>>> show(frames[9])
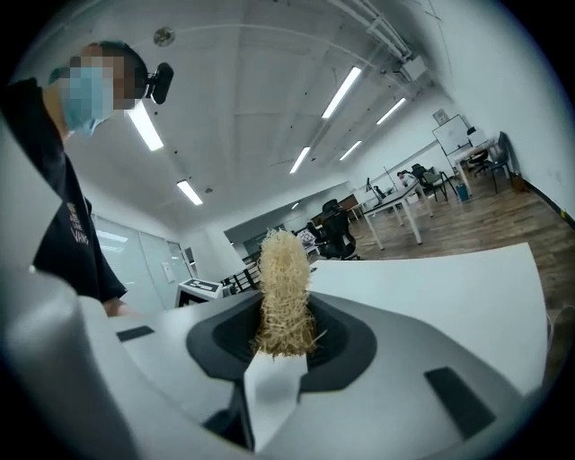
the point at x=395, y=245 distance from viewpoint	6 ft
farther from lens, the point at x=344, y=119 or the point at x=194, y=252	the point at x=344, y=119
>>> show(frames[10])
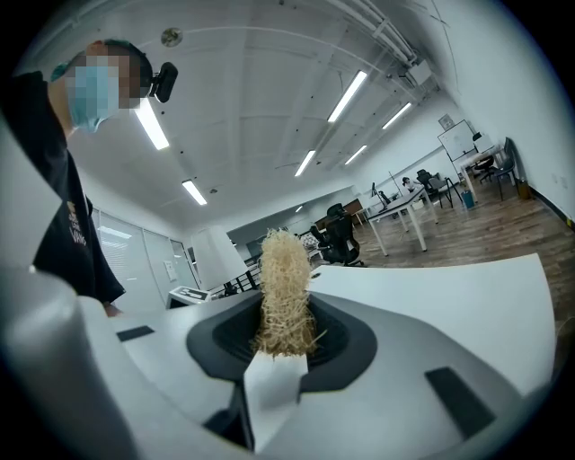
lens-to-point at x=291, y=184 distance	18 ft
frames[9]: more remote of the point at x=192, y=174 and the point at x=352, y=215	the point at x=352, y=215
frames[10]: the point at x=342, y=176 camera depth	20 ft
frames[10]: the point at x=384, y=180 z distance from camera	16 ft
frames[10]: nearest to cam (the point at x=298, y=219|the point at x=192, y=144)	the point at x=192, y=144
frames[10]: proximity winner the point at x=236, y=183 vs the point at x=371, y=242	the point at x=371, y=242
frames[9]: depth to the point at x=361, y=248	9 ft
